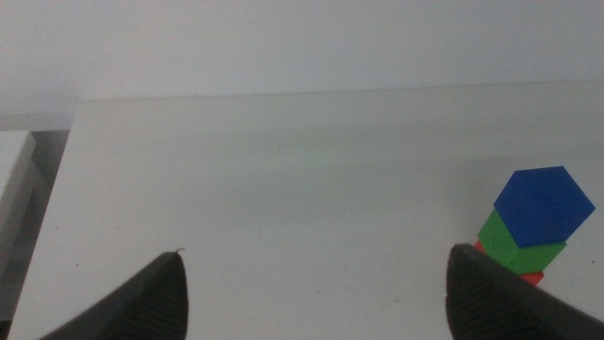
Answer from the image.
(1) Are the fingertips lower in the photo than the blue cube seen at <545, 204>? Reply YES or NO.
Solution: YES
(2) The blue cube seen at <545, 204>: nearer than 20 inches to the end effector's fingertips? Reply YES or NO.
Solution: YES
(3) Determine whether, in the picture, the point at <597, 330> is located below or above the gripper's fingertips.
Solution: below
